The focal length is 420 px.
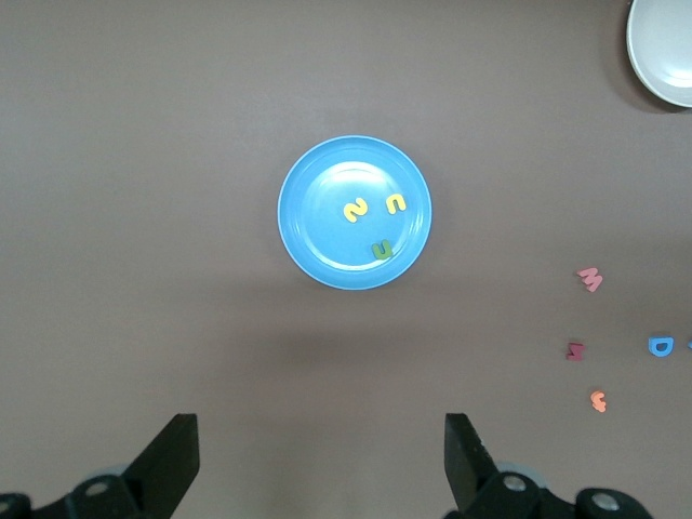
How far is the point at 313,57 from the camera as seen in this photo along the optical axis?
0.528 meters

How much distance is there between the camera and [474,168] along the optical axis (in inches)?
21.95

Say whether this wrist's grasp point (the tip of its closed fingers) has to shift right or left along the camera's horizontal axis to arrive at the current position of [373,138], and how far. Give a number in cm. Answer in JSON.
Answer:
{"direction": "right", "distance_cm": 4.0}

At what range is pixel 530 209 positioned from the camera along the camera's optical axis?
1.867 feet

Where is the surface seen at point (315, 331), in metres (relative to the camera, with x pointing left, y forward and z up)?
(0.048, 0.587, -0.094)

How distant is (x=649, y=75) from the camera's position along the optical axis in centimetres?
53.7

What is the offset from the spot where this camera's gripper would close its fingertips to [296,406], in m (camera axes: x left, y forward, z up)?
(0.066, 0.441, -0.143)

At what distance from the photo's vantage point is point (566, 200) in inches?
22.40

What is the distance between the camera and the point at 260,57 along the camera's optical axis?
0.525 meters

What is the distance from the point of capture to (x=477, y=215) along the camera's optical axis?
22.38 inches

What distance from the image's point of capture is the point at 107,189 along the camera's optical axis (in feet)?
1.790

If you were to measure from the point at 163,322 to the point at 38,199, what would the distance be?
8.93 inches

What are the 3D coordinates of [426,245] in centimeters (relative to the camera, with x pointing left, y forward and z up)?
(-10.5, 57.3, 2.5)

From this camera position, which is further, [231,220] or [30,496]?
[30,496]

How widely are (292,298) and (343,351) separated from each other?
0.105 meters

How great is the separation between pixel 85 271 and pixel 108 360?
12.8 centimetres

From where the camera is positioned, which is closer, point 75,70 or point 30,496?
point 75,70

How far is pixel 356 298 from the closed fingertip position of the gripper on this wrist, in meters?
0.418

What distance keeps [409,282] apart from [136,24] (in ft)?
1.568

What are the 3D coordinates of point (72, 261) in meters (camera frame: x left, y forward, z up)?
(0.372, 0.559, 0.004)

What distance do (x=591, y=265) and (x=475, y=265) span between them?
0.549 ft

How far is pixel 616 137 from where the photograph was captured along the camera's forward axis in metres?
0.558

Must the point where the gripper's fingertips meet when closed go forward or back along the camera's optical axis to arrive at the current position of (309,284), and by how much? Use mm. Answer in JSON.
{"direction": "forward", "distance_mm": 412}

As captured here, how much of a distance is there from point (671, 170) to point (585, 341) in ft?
0.859

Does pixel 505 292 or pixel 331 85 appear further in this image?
pixel 505 292
